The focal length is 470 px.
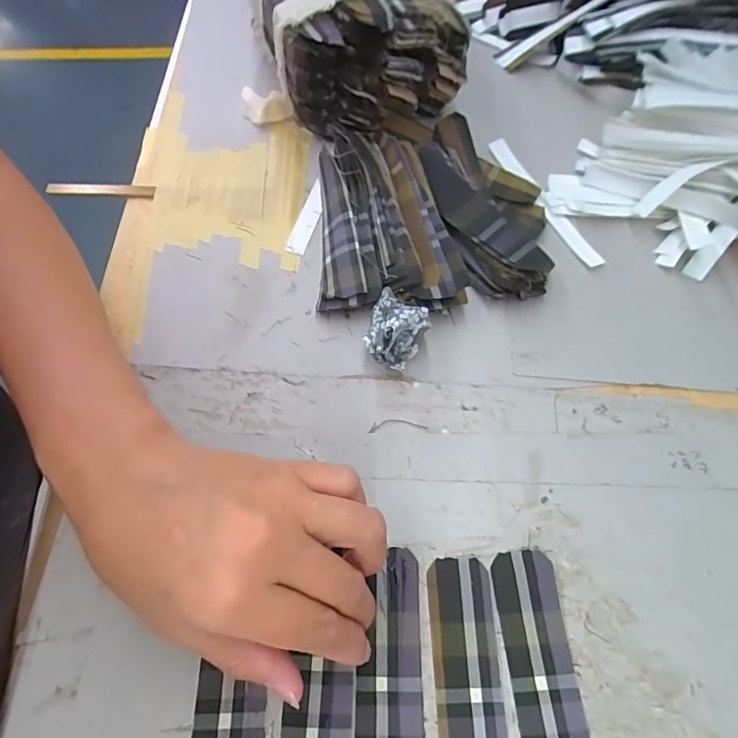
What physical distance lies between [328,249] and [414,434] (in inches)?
5.73

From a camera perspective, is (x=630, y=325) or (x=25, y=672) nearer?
(x=25, y=672)

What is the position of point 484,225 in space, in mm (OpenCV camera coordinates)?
(83, -103, 335)

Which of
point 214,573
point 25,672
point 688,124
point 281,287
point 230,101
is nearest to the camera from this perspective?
point 214,573

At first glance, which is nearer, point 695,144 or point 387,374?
point 387,374

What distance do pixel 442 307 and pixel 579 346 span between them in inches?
3.80

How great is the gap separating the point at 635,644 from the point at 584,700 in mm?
39

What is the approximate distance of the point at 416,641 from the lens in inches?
9.14

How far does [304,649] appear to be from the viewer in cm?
18.1

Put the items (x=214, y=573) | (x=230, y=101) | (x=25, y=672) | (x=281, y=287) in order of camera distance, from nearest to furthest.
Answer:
1. (x=214, y=573)
2. (x=25, y=672)
3. (x=281, y=287)
4. (x=230, y=101)

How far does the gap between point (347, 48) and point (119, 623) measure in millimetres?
378

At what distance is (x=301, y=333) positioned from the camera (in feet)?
1.022

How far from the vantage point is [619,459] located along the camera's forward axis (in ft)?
0.911

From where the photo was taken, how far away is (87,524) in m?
0.186

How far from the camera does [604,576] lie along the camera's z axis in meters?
0.250

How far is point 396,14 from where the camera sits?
0.330 metres

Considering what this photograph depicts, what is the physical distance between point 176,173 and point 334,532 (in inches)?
12.18

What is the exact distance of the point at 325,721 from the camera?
0.710ft

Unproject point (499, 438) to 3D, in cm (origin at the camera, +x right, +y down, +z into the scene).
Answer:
(7.9, 4.2, 28.4)

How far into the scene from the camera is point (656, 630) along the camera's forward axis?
0.785 ft

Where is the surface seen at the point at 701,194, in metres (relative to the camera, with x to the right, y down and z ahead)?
(0.244, -0.128, 0.342)

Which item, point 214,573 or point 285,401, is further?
point 285,401

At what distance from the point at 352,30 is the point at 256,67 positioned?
47.6cm
